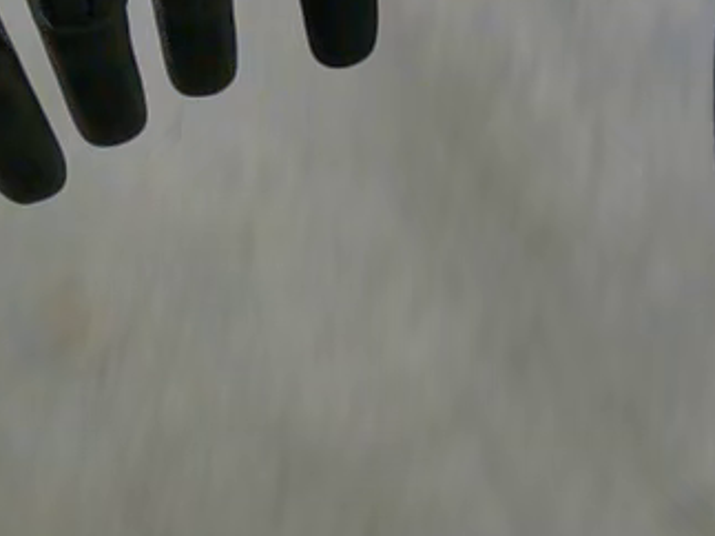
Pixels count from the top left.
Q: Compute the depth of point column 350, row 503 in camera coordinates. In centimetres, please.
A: 50.0 centimetres.
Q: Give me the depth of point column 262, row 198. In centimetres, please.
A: 53.7 centimetres.
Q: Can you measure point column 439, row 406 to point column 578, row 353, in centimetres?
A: 10.1 centimetres.
